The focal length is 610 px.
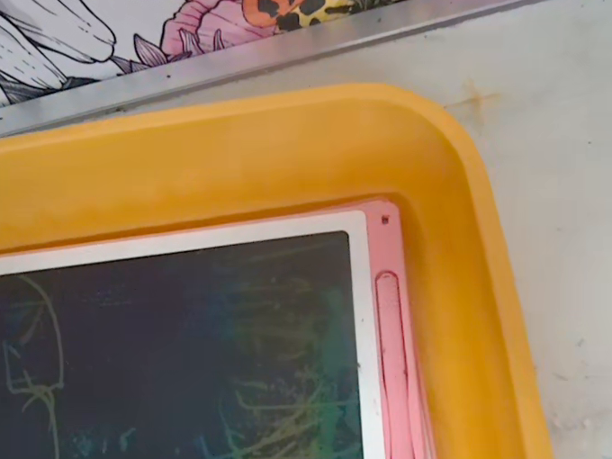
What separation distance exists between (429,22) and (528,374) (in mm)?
227

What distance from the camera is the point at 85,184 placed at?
29.1 centimetres

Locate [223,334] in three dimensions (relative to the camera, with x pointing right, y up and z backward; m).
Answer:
(-0.036, -0.045, -0.275)

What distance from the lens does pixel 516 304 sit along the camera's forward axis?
20.5 centimetres

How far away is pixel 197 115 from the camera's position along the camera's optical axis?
0.872 feet

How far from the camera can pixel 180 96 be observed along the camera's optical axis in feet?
1.220

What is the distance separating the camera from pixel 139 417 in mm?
267

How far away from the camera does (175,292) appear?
0.946 feet

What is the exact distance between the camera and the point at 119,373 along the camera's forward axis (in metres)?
0.277

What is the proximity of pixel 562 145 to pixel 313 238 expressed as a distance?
5.32 inches

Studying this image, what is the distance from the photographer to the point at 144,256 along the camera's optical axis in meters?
0.300

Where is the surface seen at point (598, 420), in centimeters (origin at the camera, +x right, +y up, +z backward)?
(12.4, -7.6, -24.8)

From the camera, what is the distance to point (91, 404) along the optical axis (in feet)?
0.897

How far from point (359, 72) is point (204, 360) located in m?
0.172

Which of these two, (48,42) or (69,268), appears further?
(48,42)

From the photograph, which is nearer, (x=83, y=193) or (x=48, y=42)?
(x=83, y=193)

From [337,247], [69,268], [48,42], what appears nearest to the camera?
[337,247]

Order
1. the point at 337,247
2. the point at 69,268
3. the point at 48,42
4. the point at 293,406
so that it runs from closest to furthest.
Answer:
1. the point at 293,406
2. the point at 337,247
3. the point at 69,268
4. the point at 48,42

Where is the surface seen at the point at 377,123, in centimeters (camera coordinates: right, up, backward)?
(3.1, 4.2, -25.9)

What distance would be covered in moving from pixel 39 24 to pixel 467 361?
301 millimetres

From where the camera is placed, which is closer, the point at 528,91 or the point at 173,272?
the point at 173,272

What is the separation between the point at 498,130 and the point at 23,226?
0.804 ft

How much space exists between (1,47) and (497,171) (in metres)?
0.298
